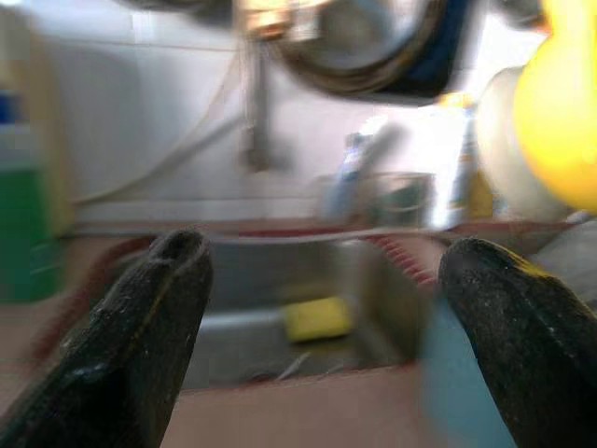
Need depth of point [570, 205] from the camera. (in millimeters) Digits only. 197
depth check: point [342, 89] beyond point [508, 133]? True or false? true
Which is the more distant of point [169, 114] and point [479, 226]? point [479, 226]
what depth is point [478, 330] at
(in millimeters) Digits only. 83
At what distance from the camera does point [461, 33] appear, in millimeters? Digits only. 591
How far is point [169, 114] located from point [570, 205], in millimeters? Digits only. 533
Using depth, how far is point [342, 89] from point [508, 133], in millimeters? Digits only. 405
